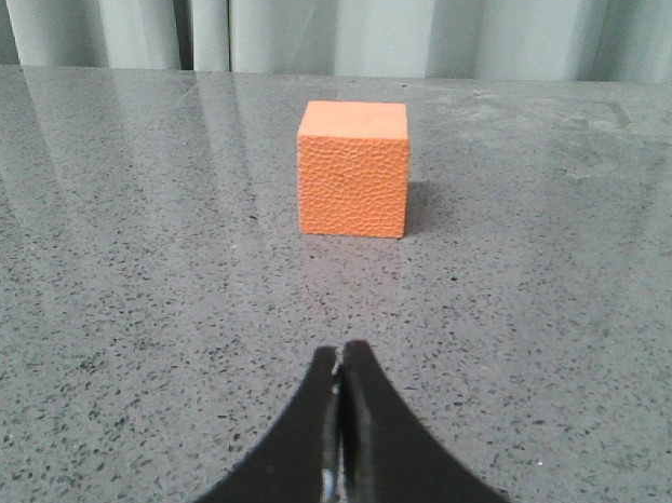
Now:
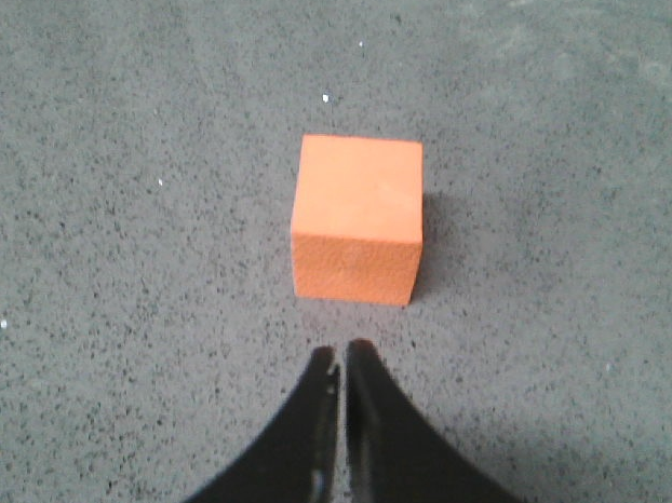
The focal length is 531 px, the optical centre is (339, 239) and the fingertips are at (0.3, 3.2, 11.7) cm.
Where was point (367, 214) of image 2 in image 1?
[361, 128]
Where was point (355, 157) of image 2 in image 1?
[352, 107]
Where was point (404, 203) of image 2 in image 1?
[392, 124]
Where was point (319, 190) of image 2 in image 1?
[321, 118]
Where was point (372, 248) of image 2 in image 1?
[366, 151]
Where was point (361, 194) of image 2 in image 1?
[356, 120]
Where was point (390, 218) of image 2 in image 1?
[381, 130]
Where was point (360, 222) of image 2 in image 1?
[356, 132]
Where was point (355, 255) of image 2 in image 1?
[353, 162]
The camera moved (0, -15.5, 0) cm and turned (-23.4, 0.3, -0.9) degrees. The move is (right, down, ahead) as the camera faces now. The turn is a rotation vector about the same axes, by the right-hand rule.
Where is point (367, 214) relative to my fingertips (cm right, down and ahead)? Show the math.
Match in image 1: (361, 128)
Lens distortion: small
Corrected for the turn = (361, 128) rotated by (23.4, -0.3, 0.9) degrees = (366, -135)
Shift in y = -135 - 214 = -349 px
Pixels from centre = -135 - 239 = -374 px
Depth = (focal length * move down - pixels from centre * move ahead) / shift = (531 * (-15.5) - (-374) * 0) / (-349) = (-8230.5 - 0) / (-349) = -8230.5 / (-349) = 23.6 cm
Right of the camera = (x - centre x) * depth / focal length = (367 - 339) * 23.6 / 531 = 1.2 cm
Down from the camera = (y - centre y) * depth / focal length = (214 - 239) * 23.6 / 531 = -1.1 cm
Offset = (right, down, depth) - fingertips = (1.2, -1.1, 23.6) - (0.3, 3.2, 11.7) = (0.9, -4.3, 11.9) cm
Between the fingers? no
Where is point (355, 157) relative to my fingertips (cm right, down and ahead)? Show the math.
Match in image 1: (352, 107)
Lens distortion: small
Corrected for the turn = (352, 107) rotated by (23.4, -0.3, 0.9) degrees = (356, -166)
Shift in y = -166 - 157 = -323 px
Pixels from centre = -166 - 239 = -405 px
Depth = (focal length * move down - pixels from centre * move ahead) / shift = (531 * (-15.5) - (-405) * 0) / (-323) = (-8230.5 - 0) / (-323) = -8230.5 / (-323) = 25.5 cm
Right of the camera = (x - centre x) * depth / focal length = (355 - 339) * 25.5 / 531 = 0.8 cm
Down from the camera = (y - centre y) * depth / focal length = (157 - 239) * 25.5 / 531 = -3.9 cm
Offset = (right, down, depth) - fingertips = (0.8, -3.9, 25.5) - (0.3, 3.2, 11.7) = (0.5, -7.1, 13.8) cm
Between the fingers? no
